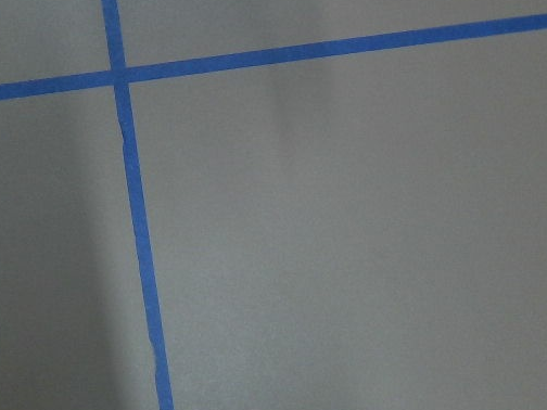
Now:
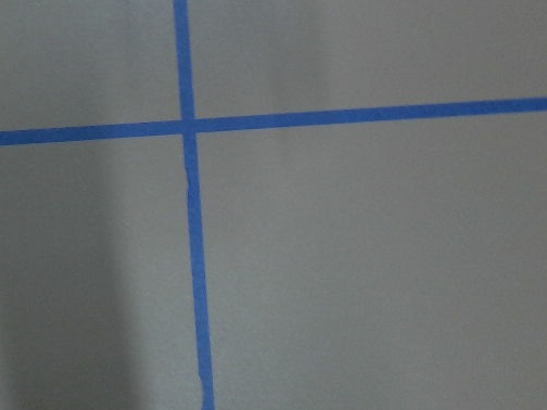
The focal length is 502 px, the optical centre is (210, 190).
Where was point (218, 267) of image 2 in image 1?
[162, 225]
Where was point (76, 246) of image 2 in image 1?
[10, 212]
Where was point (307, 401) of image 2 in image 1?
[266, 361]
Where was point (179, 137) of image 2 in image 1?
[110, 88]
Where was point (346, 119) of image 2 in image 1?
[289, 58]
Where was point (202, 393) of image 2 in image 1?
[154, 358]
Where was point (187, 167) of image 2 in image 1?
[121, 120]
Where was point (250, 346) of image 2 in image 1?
[201, 306]
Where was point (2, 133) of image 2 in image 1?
out of view
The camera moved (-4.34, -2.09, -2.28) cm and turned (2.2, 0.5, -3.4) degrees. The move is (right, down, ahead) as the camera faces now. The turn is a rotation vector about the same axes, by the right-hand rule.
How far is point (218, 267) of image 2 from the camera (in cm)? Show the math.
Same point in image 1: (162, 225)
Lens distortion: small
Without the rotation = (162, 225) rotated by (-2.2, -0.5, 3.4) degrees = (155, 241)
Parallax in x = 155 - 218 = -63 px
Pixels from centre = 155 - 210 = -55 px
Depth = (focal length · move right - pixels from centre · move ahead) / parallax = (502 · (-4.34) - (-55) · (-2.28)) / (-63) = (-2178.68 - 125.4) / (-63) = -2304.08 / (-63) = 36.6 cm
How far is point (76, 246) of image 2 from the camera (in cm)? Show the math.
Same point in image 1: (10, 212)
Lens distortion: small
Without the rotation = (10, 212) rotated by (-2.2, -0.5, 3.4) degrees = (3, 219)
Parallax in x = 3 - 76 = -73 px
Pixels from centre = 3 - 210 = -207 px
Depth = (focal length · move right - pixels from centre · move ahead) / parallax = (502 · (-4.34) - (-207) · (-2.28)) / (-73) = (-2178.68 - 471.96) / (-73) = -2650.64 / (-73) = 36.3 cm
